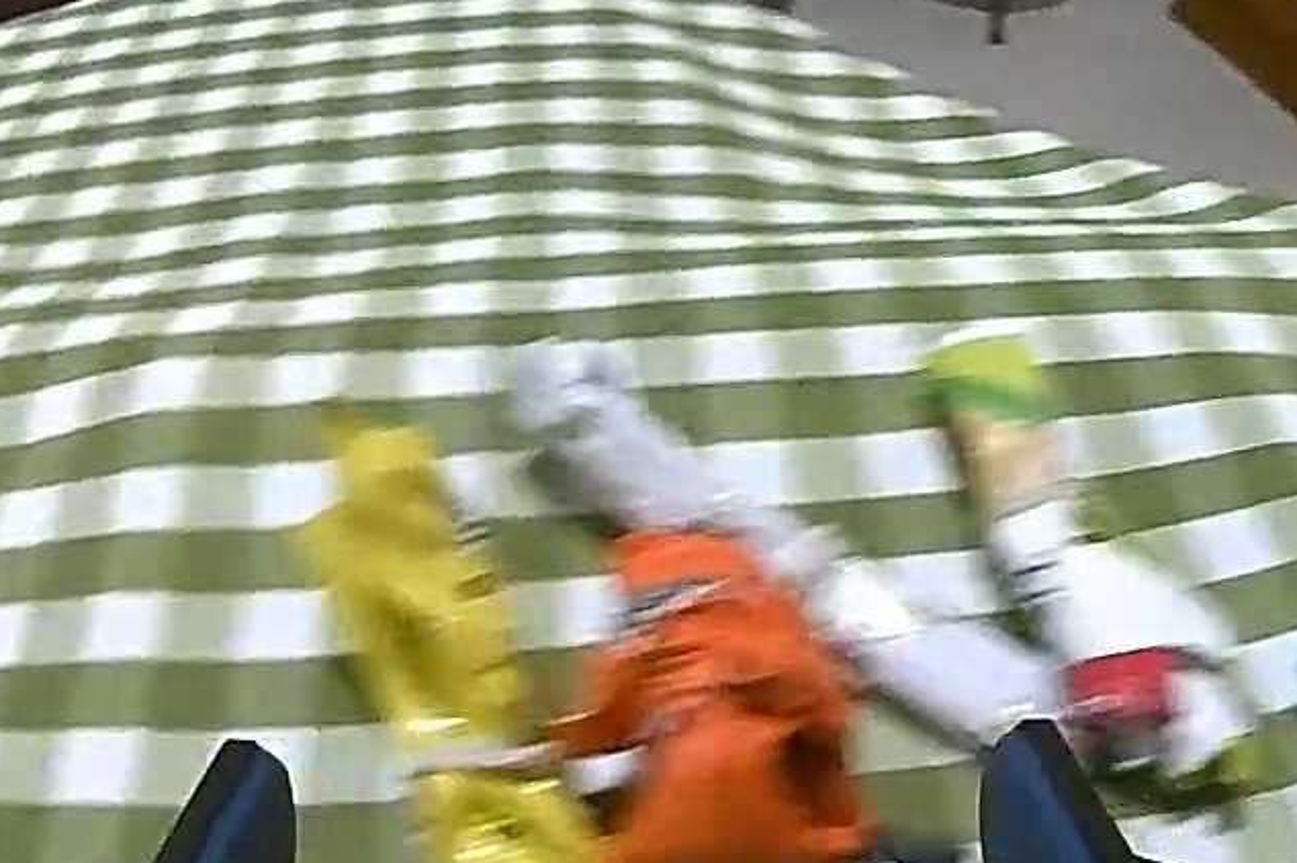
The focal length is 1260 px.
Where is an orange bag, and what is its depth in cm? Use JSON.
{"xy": [723, 690], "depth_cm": 15.7}
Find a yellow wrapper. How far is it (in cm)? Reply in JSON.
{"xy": [416, 598], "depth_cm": 18.5}
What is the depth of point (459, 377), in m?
0.252
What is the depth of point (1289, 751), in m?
0.184
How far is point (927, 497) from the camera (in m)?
0.229
